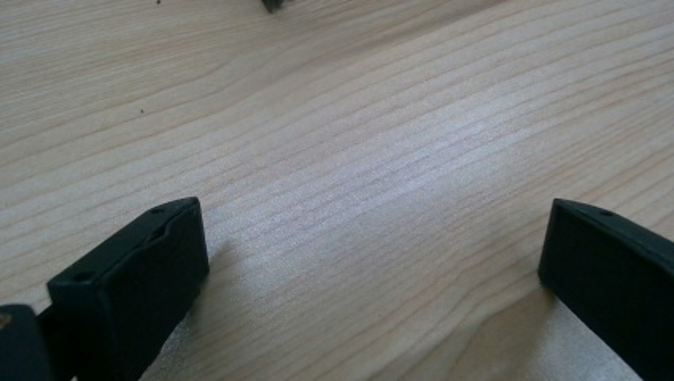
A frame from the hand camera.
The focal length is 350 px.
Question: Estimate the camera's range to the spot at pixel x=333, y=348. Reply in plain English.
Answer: 8.9 cm, roughly.

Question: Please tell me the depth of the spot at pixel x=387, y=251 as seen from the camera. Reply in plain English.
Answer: Approximately 10.1 cm.

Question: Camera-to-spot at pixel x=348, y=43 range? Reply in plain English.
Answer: The camera is 13.8 cm from the spot at pixel x=348, y=43.

